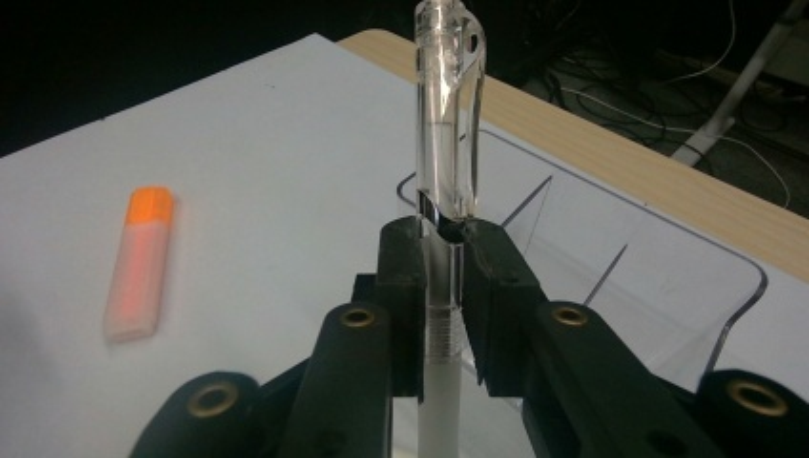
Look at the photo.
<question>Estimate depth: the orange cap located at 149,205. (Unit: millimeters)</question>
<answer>~284 mm</answer>
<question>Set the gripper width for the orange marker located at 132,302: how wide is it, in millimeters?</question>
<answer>~28 mm</answer>
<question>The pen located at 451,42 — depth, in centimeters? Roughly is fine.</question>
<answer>~8 cm</answer>
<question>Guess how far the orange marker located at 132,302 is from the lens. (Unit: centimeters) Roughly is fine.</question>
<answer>~24 cm</answer>
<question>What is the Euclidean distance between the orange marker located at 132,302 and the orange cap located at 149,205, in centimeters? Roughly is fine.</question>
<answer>~8 cm</answer>
